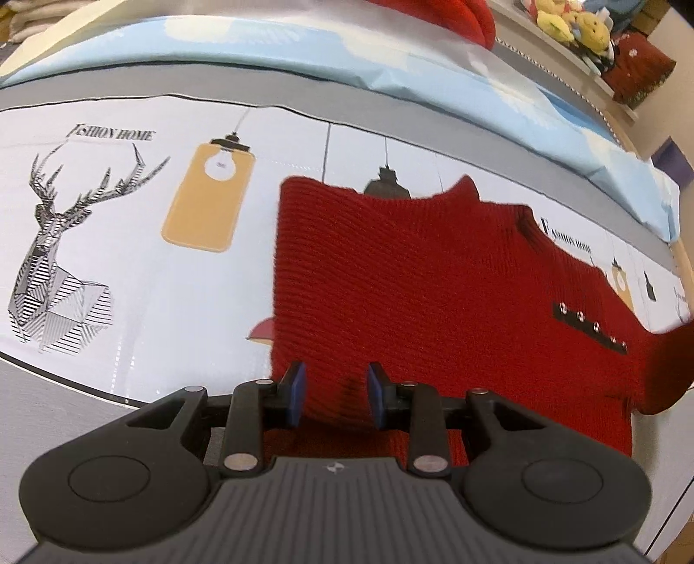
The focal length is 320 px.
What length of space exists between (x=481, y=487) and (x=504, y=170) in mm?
446

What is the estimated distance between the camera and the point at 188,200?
0.247 metres

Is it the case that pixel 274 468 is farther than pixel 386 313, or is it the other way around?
pixel 386 313

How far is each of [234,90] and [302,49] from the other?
0.433 ft

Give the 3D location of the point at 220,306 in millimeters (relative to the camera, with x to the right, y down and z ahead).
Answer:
(-85, 11, 222)

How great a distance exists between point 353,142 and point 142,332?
0.278 metres

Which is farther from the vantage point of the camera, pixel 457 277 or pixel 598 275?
pixel 598 275

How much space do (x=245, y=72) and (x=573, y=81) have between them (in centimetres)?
119.7

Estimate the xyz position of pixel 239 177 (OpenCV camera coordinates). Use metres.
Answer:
(-0.089, -0.102, 0.268)

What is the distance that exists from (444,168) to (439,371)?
250 millimetres

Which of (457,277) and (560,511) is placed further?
(457,277)

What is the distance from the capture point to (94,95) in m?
0.268

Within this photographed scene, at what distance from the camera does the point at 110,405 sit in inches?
6.79

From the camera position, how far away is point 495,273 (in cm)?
27.9

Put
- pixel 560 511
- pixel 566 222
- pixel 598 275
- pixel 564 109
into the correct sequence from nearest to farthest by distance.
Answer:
pixel 560 511 → pixel 598 275 → pixel 566 222 → pixel 564 109

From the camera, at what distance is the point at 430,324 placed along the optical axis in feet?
0.763

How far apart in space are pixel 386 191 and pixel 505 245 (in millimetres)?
136

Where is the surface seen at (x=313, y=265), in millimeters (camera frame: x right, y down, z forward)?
(-17, -17, 214)

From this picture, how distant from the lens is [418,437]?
71mm

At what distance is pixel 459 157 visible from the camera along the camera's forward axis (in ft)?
1.207

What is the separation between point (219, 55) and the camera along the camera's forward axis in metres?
0.327

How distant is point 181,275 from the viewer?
222 mm

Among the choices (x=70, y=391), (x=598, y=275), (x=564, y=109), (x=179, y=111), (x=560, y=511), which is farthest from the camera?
(x=564, y=109)
